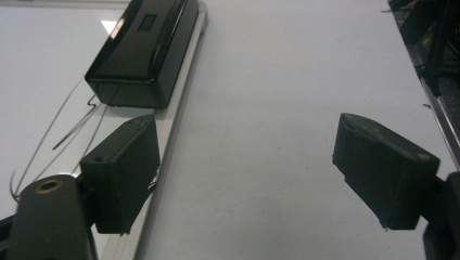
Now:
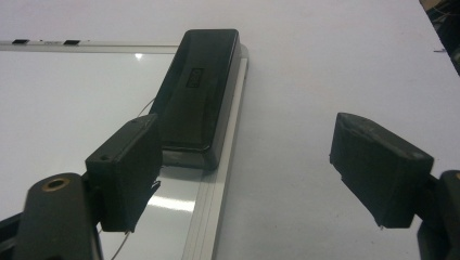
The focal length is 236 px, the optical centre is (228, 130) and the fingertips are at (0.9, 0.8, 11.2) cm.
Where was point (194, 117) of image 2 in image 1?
[142, 56]
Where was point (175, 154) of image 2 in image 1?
[115, 87]
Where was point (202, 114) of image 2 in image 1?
[150, 53]
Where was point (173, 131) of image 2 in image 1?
[119, 67]
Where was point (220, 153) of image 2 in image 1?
[170, 93]
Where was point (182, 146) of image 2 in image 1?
[125, 79]
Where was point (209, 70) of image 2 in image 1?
[162, 16]
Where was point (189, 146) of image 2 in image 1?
[132, 79]
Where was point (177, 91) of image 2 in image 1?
[128, 34]
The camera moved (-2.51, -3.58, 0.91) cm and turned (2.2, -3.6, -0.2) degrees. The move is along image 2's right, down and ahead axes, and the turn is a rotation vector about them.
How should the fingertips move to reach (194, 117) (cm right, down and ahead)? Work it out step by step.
In image 1: (142, 56)
Lens distortion: small
With the camera's turn undone = (142, 56) rotated by (-2.2, 3.6, 0.2) degrees = (160, 67)
Shift in y = 67 − 117 = -50 px
Pixels from centre = 67 − 130 = -63 px
Depth = (focal length × move down − pixels from centre × move ahead) ÷ shift = (236 × (-3.58) − (-63) × 0.91) ÷ (-50) = (-844.88 − (-57.33)) ÷ (-50) = -787.55 ÷ (-50) = 15.8 cm
Right of the camera = (x − centre x) × depth ÷ focal length = (194 − 228) × 15.8 ÷ 236 = -2.3 cm
Down from the camera = (y − centre y) × depth ÷ focal length = (117 − 130) × 15.8 ÷ 236 = -0.9 cm
From the fingertips = (right, down, depth) − fingertips = (-2.3, -0.9, 15.8) − (0.9, 0.8, 11.2) = (-3.2, -1.7, 4.6) cm
Between the fingers? no
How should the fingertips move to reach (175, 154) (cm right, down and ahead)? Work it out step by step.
In image 1: (115, 87)
Lens distortion: small
With the camera's turn undone = (115, 87) rotated by (-2.2, 3.6, 0.2) degrees = (133, 97)
Shift in y = 97 − 154 = -57 px
Pixels from centre = 97 − 130 = -33 px
Depth = (focal length × move down − pixels from centre × move ahead) ÷ shift = (236 × (-3.58) − (-33) × 0.91) ÷ (-57) = (-844.88 − (-30.03)) ÷ (-57) = -814.85 ÷ (-57) = 14.3 cm
Right of the camera = (x − centre x) × depth ÷ focal length = (175 − 228) × 14.3 ÷ 236 = -3.2 cm
Down from the camera = (y − centre y) × depth ÷ focal length = (154 − 130) × 14.3 ÷ 236 = 1.5 cm
From the fingertips = (right, down, depth) − fingertips = (-3.2, 1.5, 14.3) − (0.9, 0.8, 11.2) = (-4.1, 0.7, 3.1) cm
Between the fingers? no
